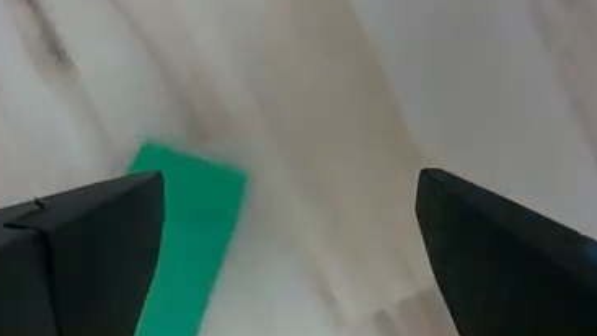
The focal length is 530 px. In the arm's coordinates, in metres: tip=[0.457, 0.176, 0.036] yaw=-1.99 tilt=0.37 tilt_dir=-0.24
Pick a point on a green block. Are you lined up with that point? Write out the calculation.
Green block: at (203, 181)
Spot straight below the gripper: (289, 173)
Gap right in the image ≈ -0.023 m
Gap up in the image ≈ -0.002 m
Image right, in the arm's axes = (cos(yaw), sin(yaw)) = (cos(-1.99), sin(-1.99)) = (-0.407, -0.913)
Image up, in the arm's axes = (-sin(yaw), cos(yaw)) = (0.913, -0.407)
Move = gap right * image right + gap up * image up = -0.023 * (-0.407, -0.913) + (-0.002) * (0.913, -0.407) = (0.008, 0.022) m
Target = tip + move = (0.457, 0.176) + (0.008, 0.022) = (0.465, 0.198) m
Length of the move = sqrt(0.008^2 + 0.022^2) = 0.023 m
Lined up (within 0.02 m)? 0.023 >= 0.02, so no
